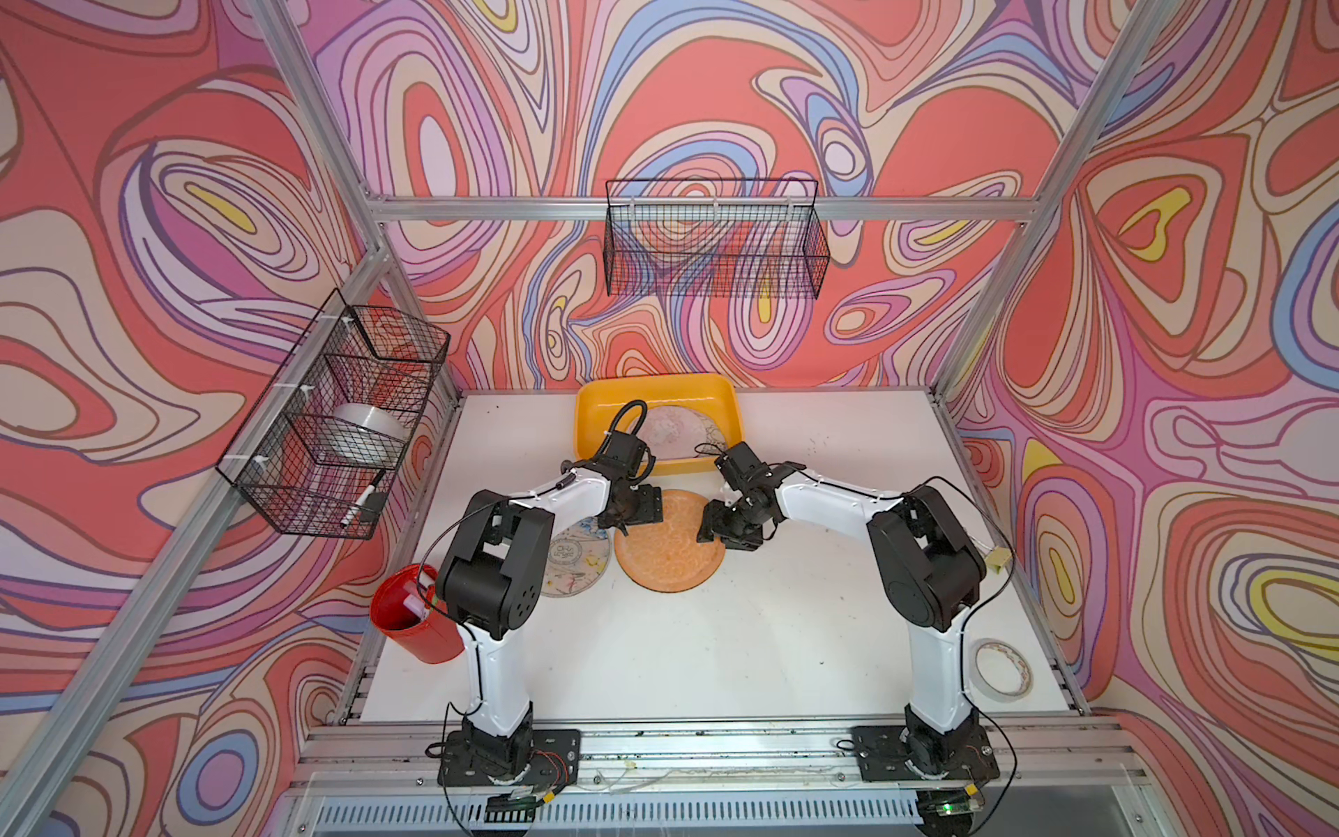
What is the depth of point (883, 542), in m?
0.532
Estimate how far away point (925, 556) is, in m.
0.558
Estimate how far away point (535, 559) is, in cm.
53.0
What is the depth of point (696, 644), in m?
0.863
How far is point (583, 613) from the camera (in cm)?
91.2
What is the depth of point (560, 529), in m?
0.631
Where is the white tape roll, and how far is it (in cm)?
(1001, 672), 82.3 cm
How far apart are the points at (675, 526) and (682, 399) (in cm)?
33.8
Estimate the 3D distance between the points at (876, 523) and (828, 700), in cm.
44.4
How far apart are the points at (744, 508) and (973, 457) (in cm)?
65.7
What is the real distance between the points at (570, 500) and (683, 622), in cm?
37.8
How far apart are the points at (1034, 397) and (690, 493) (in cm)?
67.0
